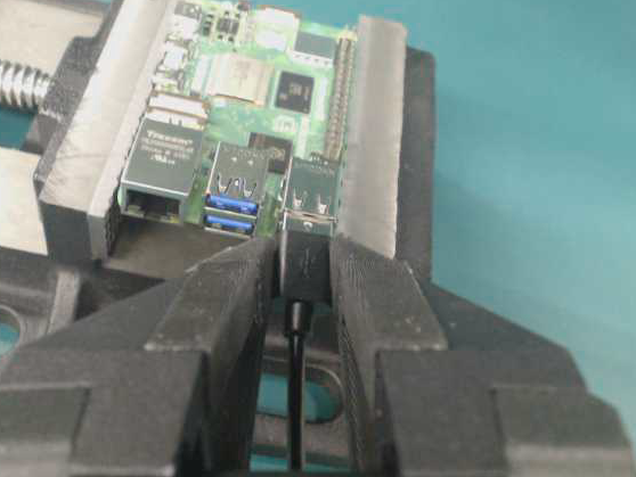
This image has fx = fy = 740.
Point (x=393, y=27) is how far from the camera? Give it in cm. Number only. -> 27.4
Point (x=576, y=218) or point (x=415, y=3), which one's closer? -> point (x=576, y=218)
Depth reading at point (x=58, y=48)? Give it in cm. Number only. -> 26.9
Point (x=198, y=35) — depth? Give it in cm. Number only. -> 24.3
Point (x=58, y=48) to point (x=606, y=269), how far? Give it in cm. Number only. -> 23.4
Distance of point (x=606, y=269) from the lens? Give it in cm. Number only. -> 31.2
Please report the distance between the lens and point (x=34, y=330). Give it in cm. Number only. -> 22.4
